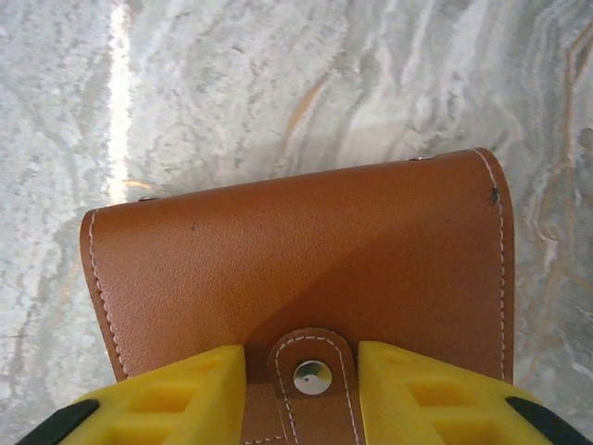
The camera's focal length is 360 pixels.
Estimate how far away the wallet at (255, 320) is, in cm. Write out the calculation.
True span ~ 10.2 cm
Edge pixels: (105, 343), (513, 281)
Apparent span = sqrt((513 - 105)**2 + (343 - 281)**2) = 413 px
Depth = focal length * true span / apparent span = 360 * 10.2 / 413 = 8.9 cm
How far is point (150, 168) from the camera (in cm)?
10.7
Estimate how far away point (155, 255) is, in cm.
8.7
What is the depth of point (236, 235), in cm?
8.6
